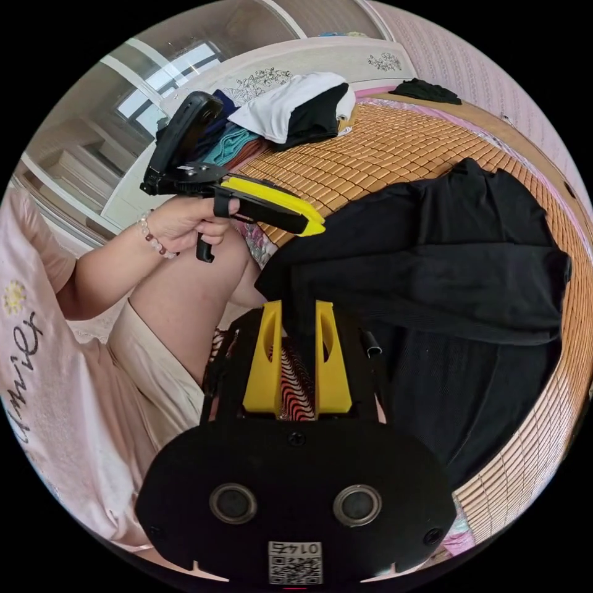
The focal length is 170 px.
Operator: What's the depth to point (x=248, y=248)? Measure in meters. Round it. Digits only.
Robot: 0.37
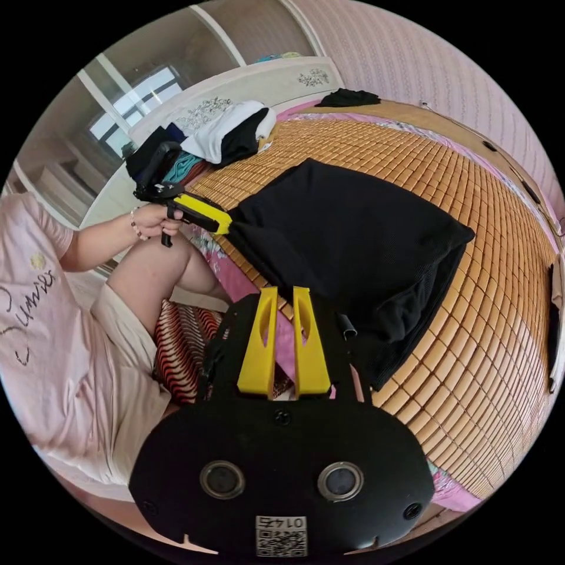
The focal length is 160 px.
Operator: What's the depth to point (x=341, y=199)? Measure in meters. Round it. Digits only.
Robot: 0.26
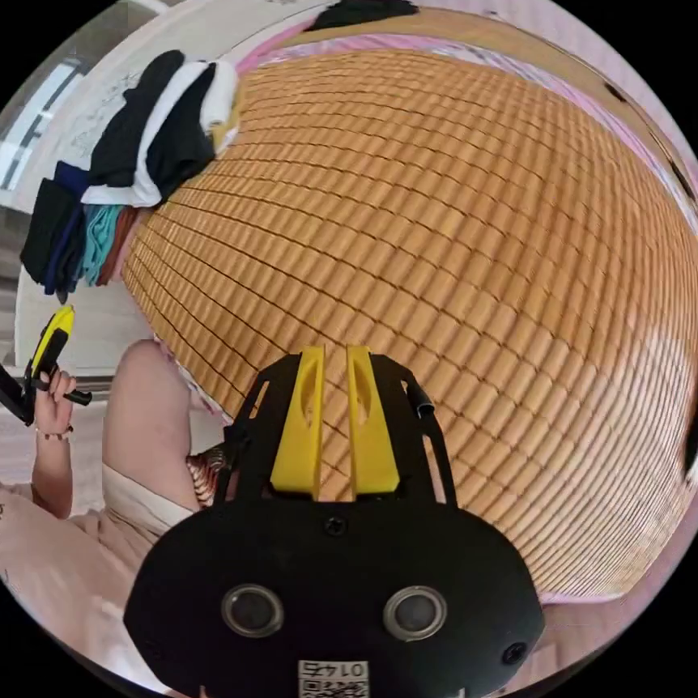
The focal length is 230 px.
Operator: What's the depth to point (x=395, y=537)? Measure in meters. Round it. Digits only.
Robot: 0.04
